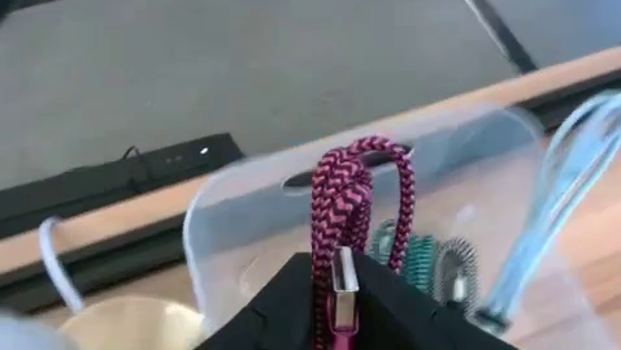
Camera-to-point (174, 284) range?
The depth is 197 millimetres.
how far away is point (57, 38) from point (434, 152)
I get 1466 millimetres.
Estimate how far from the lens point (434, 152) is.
Depth: 186 millimetres.
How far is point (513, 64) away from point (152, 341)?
They're about 1427 millimetres apart.
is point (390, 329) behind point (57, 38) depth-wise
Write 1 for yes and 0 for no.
0
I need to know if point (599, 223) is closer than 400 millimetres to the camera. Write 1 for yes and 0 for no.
1
